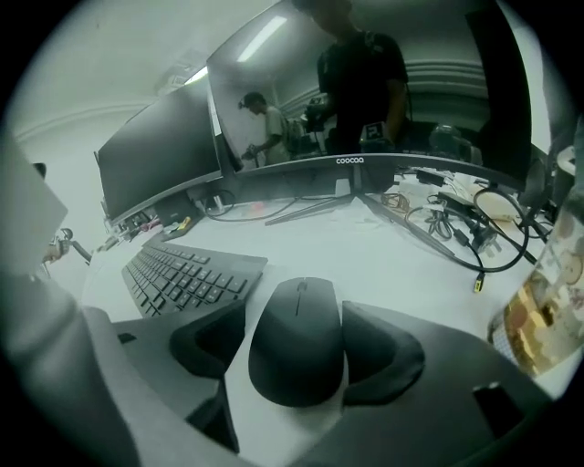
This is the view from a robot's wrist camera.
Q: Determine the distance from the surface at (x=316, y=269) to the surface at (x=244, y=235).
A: 175 millimetres.
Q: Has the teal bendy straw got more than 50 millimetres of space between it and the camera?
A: I can't find the teal bendy straw in this picture.
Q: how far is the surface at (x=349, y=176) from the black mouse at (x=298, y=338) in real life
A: 349 millimetres.
